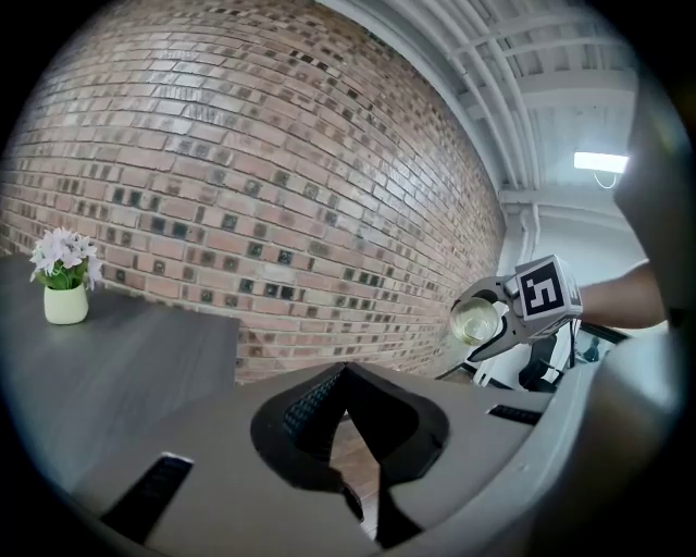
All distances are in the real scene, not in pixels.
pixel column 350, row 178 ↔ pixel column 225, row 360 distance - 69 centimetres.
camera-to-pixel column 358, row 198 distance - 61 centimetres.
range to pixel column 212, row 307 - 44 centimetres.
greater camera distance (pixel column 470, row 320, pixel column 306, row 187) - Pixel column 306, row 187.
